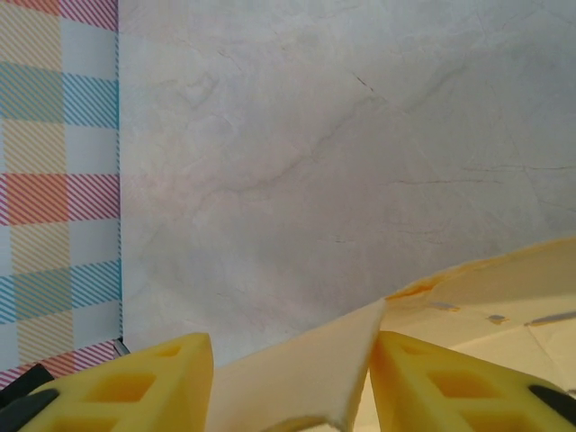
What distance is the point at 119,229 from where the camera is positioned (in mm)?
709

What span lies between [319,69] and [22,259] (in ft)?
2.017

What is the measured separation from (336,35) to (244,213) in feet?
0.597

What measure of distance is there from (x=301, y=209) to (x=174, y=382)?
23.6 centimetres

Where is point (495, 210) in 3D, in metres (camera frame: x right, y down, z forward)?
(0.113, -0.004, 0.188)

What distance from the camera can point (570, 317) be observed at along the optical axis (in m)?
0.157

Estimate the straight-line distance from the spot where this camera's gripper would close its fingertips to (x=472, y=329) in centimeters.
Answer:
13.6

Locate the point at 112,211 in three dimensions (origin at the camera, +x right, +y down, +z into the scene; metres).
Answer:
(-0.339, -0.012, 0.695)

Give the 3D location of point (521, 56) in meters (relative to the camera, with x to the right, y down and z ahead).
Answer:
(0.118, -0.080, 0.174)

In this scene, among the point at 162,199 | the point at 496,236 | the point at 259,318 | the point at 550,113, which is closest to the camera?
the point at 550,113

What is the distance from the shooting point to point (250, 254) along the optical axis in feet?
1.166

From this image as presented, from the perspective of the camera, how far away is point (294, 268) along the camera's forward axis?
0.308 meters

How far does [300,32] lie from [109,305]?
0.666 metres

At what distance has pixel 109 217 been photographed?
0.693 m

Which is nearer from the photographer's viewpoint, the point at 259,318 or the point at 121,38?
the point at 259,318

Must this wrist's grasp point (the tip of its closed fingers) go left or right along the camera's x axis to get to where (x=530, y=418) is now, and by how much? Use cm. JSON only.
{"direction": "right", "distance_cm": 3.7}

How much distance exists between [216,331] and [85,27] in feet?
1.876

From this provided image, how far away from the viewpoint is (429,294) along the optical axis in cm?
20.9

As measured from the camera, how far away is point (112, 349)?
746 millimetres

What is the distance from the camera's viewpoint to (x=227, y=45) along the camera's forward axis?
0.359 meters

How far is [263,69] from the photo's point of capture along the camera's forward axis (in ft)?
1.051

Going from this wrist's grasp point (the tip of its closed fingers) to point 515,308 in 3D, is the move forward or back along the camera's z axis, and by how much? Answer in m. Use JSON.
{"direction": "forward", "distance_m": 0.078}

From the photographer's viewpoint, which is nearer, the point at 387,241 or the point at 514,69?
the point at 514,69

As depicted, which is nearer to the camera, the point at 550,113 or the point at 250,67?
the point at 550,113

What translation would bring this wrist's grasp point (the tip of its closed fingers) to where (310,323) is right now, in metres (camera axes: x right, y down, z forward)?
(0.021, 0.055, 0.206)

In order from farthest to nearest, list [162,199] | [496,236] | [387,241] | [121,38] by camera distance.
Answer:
1. [121,38]
2. [162,199]
3. [387,241]
4. [496,236]

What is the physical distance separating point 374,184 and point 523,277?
103 millimetres
